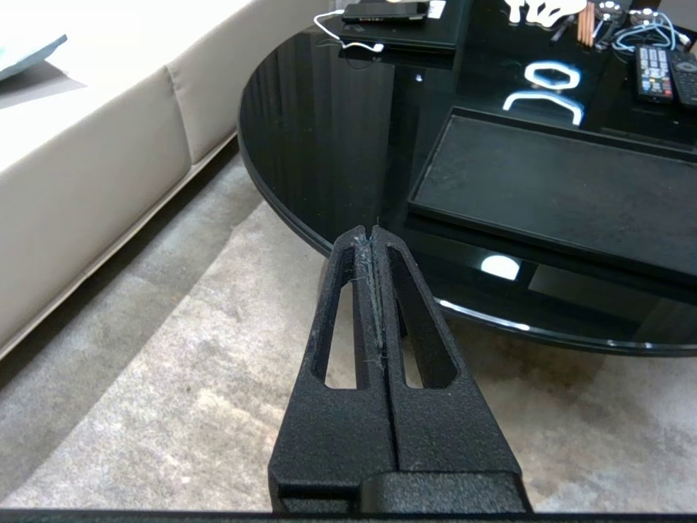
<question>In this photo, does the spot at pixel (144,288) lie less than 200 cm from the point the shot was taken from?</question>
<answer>Yes</answer>
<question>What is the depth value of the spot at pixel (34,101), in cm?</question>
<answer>Somewhere near 76.7 cm.</answer>
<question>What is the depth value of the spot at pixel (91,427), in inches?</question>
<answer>The camera is 31.6 in from the spot at pixel (91,427).</answer>
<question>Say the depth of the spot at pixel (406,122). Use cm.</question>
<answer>Approximately 71.0 cm.</answer>
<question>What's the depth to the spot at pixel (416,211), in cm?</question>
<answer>About 55.3 cm.</answer>
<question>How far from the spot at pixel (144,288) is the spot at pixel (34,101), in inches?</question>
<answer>I'd say 16.8 in.</answer>
